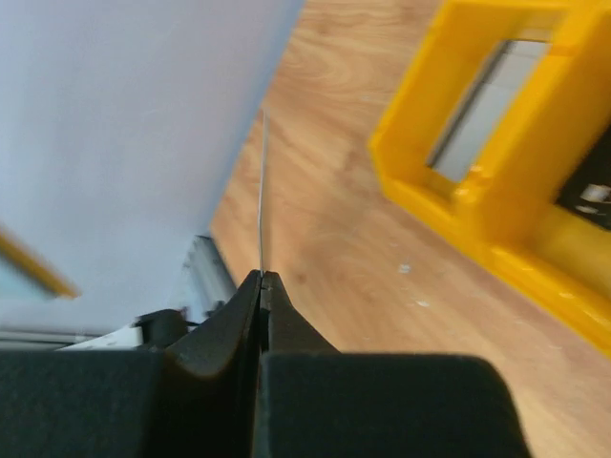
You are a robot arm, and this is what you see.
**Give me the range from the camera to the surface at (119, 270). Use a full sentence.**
The depth of the surface at (119, 270) is 84.5cm.

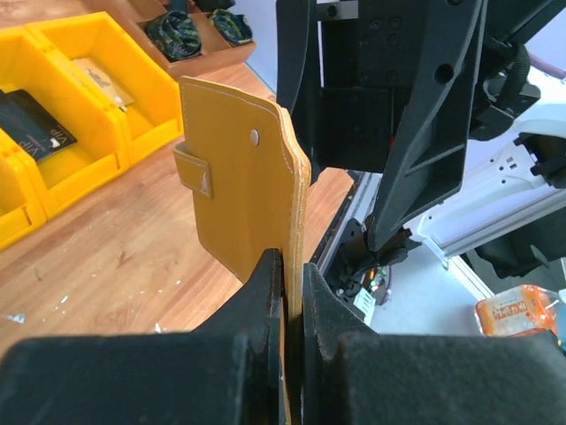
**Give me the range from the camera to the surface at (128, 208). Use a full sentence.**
The depth of the surface at (128, 208) is 48.5cm.

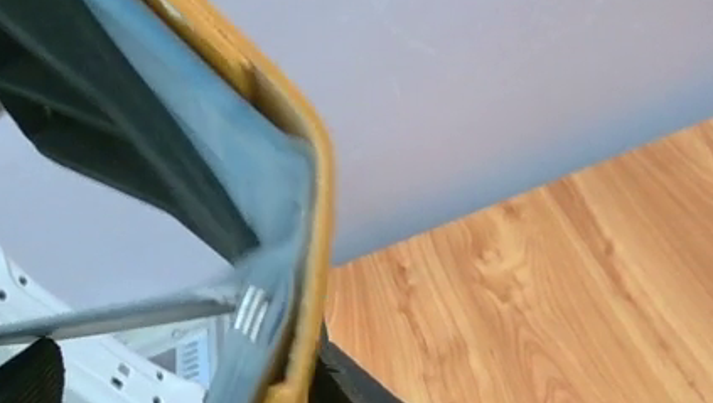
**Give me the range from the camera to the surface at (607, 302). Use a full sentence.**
The depth of the surface at (607, 302) is 63.0cm.

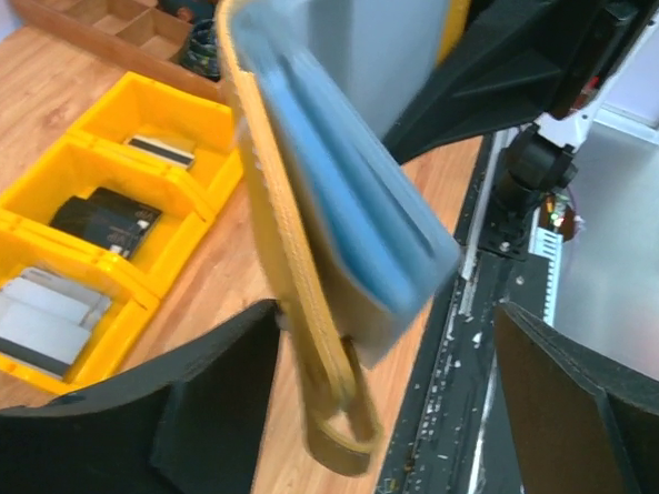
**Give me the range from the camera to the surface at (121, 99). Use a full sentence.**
The depth of the surface at (121, 99) is 62.0cm.

